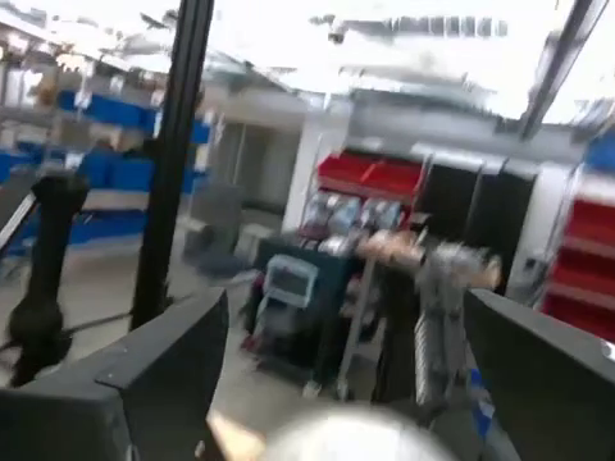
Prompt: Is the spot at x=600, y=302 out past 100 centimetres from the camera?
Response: Yes.

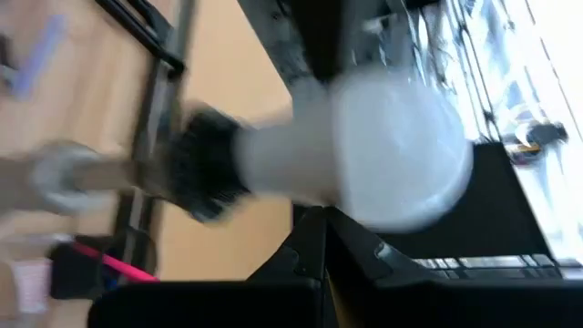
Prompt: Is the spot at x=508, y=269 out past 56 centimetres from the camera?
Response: Yes.

